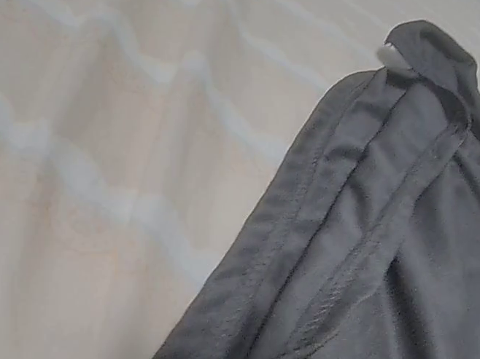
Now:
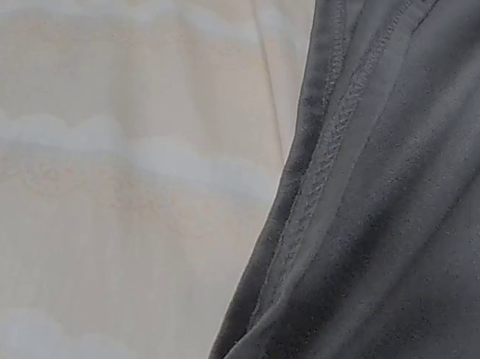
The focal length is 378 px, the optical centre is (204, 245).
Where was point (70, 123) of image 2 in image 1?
out of view
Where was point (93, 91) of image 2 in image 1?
out of view
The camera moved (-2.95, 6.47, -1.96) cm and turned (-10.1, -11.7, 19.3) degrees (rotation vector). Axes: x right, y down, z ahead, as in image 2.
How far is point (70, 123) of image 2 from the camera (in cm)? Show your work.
Match in image 1: out of view, so can't triangulate
Depth ≈ 14.2 cm
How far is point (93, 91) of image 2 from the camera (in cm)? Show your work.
Match in image 1: out of view, so can't triangulate
Depth ≈ 14.7 cm
